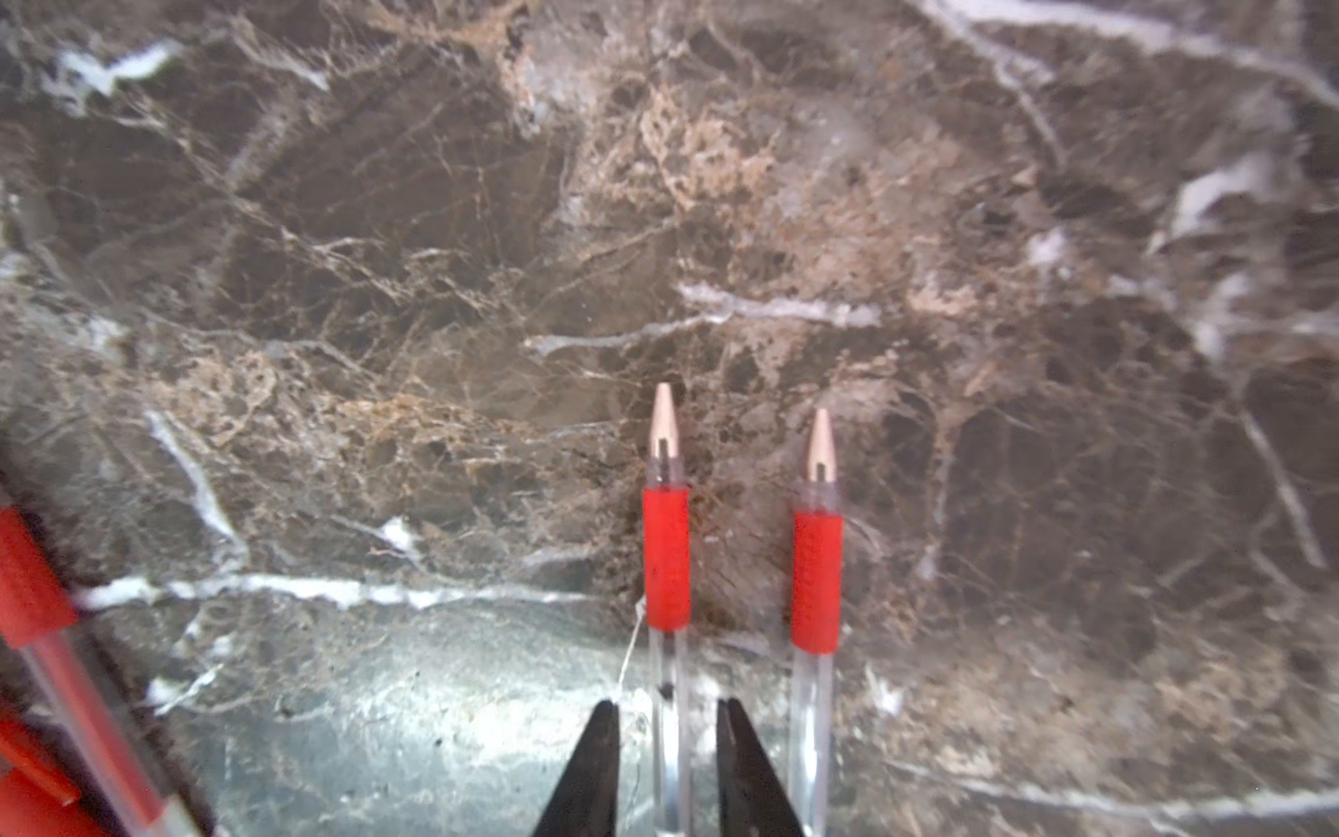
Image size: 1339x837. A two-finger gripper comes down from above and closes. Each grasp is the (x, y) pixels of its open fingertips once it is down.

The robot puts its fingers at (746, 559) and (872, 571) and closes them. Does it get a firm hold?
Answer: Yes

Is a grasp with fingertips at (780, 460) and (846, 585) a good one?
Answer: No

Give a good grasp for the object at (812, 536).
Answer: [[745, 520], [882, 527]]

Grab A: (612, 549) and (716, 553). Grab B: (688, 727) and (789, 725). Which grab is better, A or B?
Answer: A

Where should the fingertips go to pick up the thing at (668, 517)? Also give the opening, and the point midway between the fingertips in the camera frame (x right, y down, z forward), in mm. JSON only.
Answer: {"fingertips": [[573, 547], [755, 557]], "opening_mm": 43, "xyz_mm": [0, 29, 112]}

